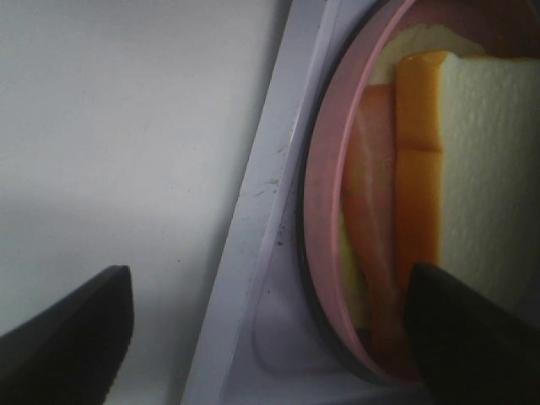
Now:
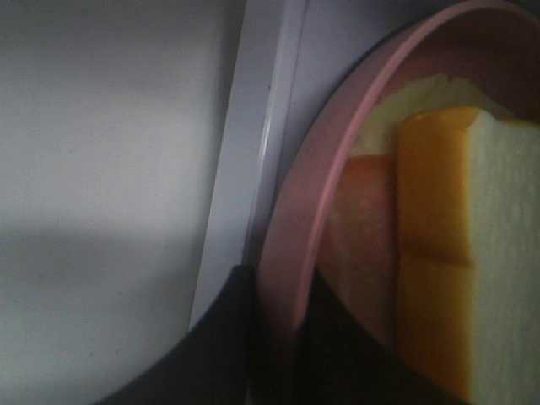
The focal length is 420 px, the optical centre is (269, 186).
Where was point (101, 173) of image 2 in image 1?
[188, 55]
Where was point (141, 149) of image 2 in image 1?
[216, 43]
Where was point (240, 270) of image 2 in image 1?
on the gripper
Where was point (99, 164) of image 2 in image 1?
[187, 48]
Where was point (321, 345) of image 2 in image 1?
on the gripper
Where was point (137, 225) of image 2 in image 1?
[207, 101]
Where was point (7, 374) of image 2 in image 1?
[115, 188]
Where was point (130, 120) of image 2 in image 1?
[211, 18]
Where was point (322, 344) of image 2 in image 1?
on the gripper
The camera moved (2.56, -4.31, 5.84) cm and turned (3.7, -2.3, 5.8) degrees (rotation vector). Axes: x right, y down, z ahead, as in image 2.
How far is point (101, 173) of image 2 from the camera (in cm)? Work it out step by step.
Same point in image 1: (188, 55)
Lens distortion: small
Without the rotation = (188, 55) rotated by (-3.7, 2.3, -5.8) degrees = (195, 93)
Parallax in x = 195 - 101 = 94 px
Pixels from centre = 195 - 269 = -74 px
Depth = (focal length * move right - pixels from centre * move ahead) / parallax = (420 * 2.56 - (-74) * 5.84) / 94 = (1075.2 - (-432.16)) / 94 = 1507.36 / 94 = 16.0 cm
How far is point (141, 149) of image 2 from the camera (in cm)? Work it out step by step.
Same point in image 1: (216, 43)
Lens distortion: small
Without the rotation = (216, 43) rotated by (-3.7, 2.3, -5.8) degrees = (221, 78)
Parallax in x = 221 - 141 = 80 px
Pixels from centre = 221 - 269 = -48 px
Depth = (focal length * move right - pixels from centre * move ahead) / parallax = (420 * 2.56 - (-48) * 5.84) / 80 = (1075.2 - (-280.32)) / 80 = 1355.52 / 80 = 16.9 cm
